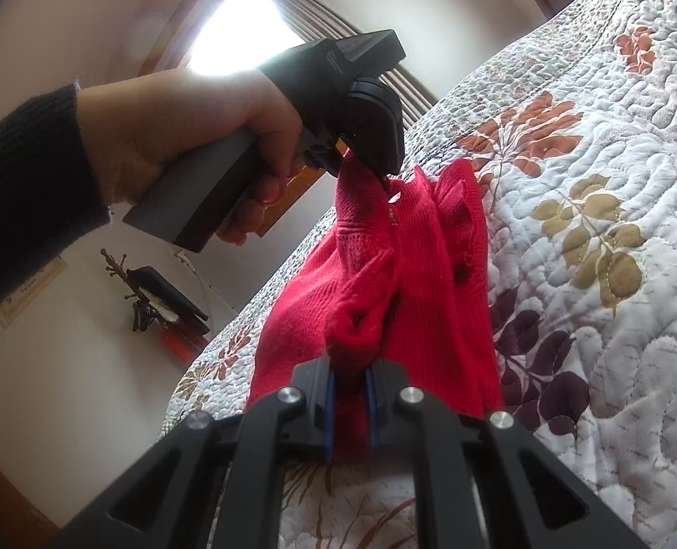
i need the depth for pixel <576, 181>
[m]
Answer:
About 0.13 m.
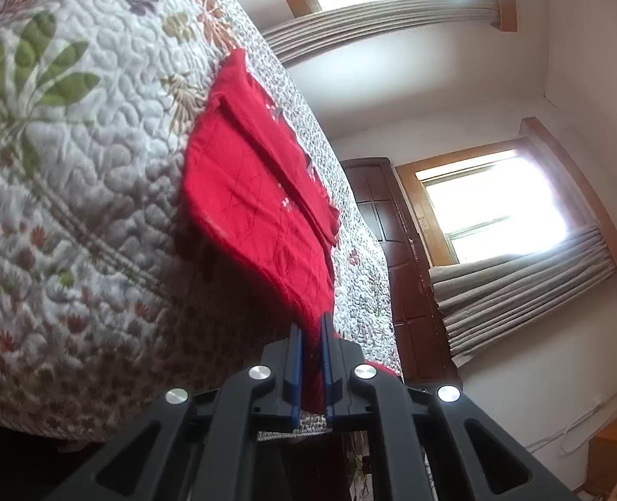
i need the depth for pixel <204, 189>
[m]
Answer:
About 0.26 m.
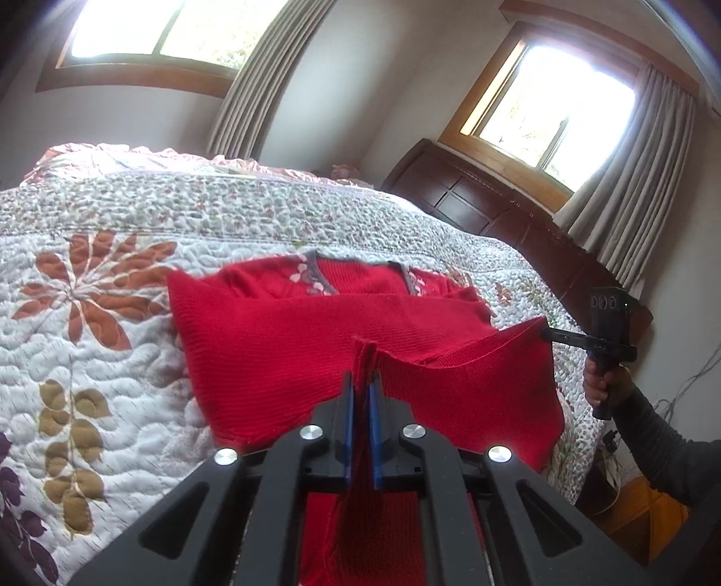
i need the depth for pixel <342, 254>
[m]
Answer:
About 0.38 m.
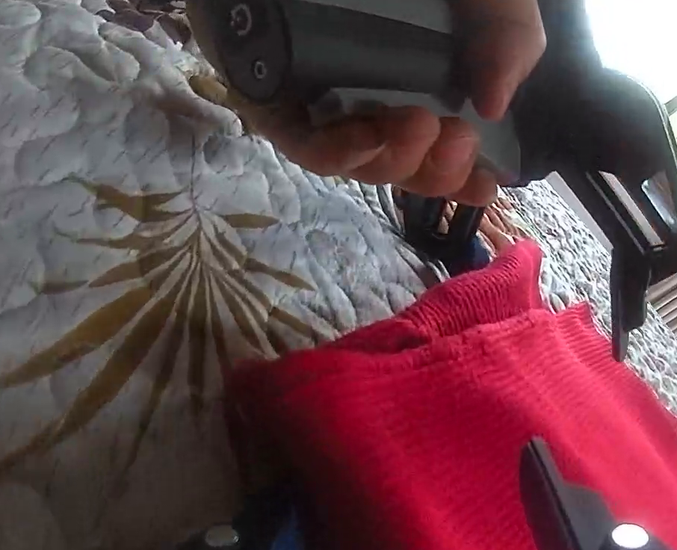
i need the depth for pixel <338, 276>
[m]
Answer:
About 0.16 m.
